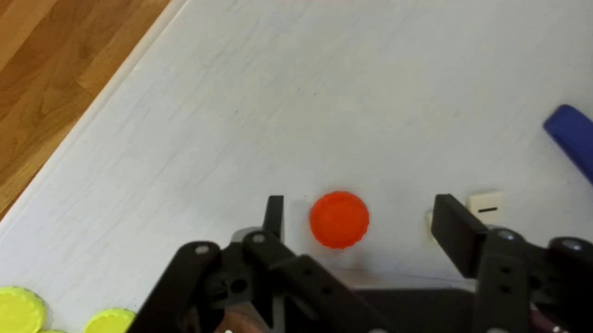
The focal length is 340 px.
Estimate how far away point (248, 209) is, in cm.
18.0
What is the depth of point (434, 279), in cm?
20.6
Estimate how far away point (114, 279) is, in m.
0.185
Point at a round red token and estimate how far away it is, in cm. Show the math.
Location: (338, 215)
Edge pixels: (311, 229), (367, 210)
Span in the image = √((367 − 311)² + (229 − 210)²) = 59 px
Real span ≈ 3.2 cm
Depth = focal length × real span / span in the image = 340 × 3.2 / 59 = 18.4 cm
